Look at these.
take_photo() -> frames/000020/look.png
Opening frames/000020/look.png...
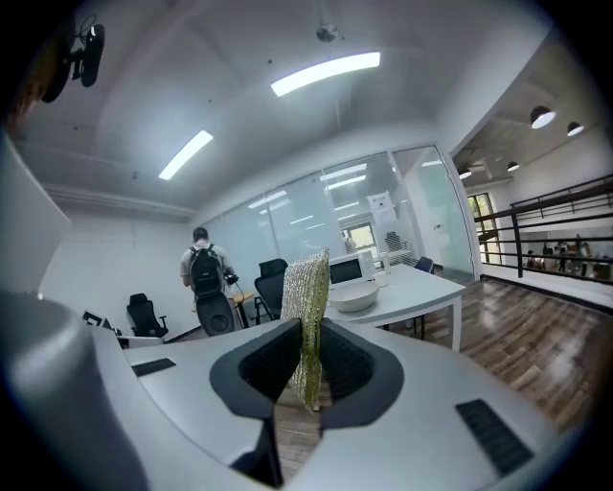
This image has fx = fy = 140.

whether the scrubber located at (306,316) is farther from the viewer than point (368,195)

No.

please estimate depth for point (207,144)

About 1.83 m from the camera.

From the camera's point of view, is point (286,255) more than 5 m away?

No.

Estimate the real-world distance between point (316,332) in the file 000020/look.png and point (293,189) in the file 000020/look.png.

About 2.58 m apart.

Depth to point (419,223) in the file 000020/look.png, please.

1.97 m or so.

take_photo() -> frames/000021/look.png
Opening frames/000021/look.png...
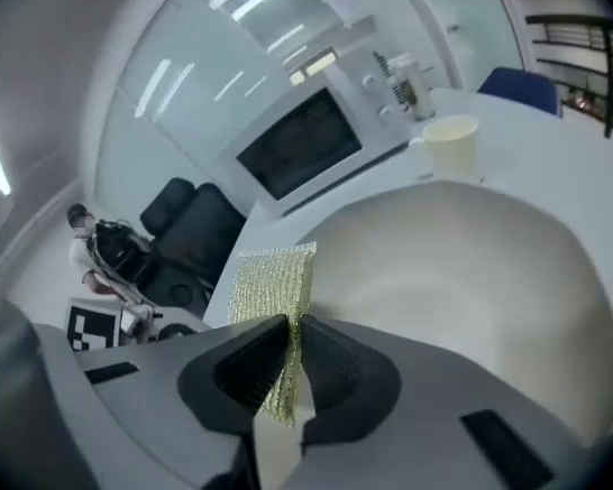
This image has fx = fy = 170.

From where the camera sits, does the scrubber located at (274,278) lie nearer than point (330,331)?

No.

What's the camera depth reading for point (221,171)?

Point (221,171) sits about 1.40 m away.

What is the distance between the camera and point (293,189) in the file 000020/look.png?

Depth: 2.43 m.

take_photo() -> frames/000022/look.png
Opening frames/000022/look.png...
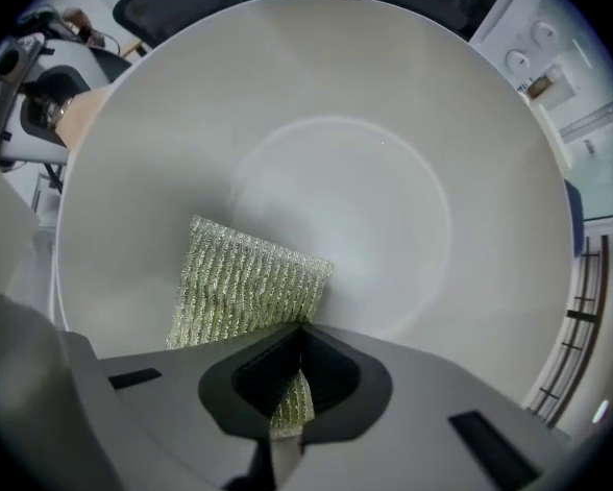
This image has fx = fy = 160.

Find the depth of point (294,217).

Roughly 0.11 m.

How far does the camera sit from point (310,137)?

Roughly 0.11 m.

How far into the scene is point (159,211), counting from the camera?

0.10 m from the camera.

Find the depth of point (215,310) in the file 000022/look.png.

Its depth is about 0.10 m.

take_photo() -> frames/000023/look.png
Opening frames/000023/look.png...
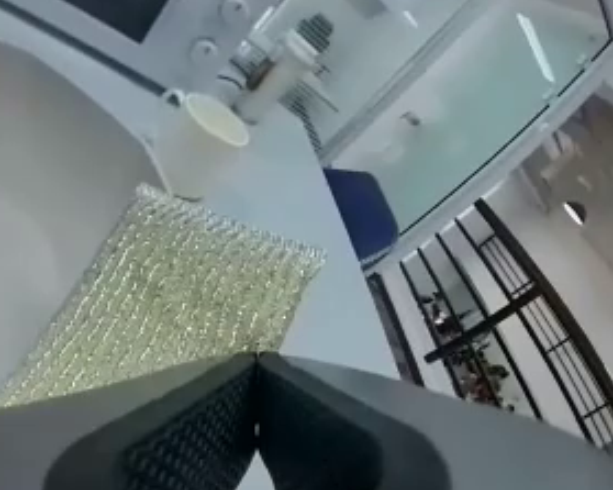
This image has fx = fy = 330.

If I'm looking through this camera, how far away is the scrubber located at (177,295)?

It's about 0.12 m away.

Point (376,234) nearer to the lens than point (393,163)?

Yes.

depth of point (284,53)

Somewhere near 0.54 m.

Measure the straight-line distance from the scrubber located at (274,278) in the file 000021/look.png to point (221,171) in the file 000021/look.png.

Close to 1.67 m.

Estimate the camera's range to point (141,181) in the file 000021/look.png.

It's 1.45 m away.

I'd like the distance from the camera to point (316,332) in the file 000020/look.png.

Maybe 0.10 m.

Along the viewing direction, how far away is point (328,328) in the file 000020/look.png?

That's 0.09 m.

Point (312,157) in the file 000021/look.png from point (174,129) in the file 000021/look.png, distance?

It comes to 1.60 m.

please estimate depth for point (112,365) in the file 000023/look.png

0.11 m or so.

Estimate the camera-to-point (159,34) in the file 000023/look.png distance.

The depth is 0.38 m.

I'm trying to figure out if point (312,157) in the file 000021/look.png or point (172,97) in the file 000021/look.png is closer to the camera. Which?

Point (312,157) in the file 000021/look.png is closer to the camera.

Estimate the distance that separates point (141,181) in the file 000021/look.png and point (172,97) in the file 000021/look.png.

Approximately 1.19 m.

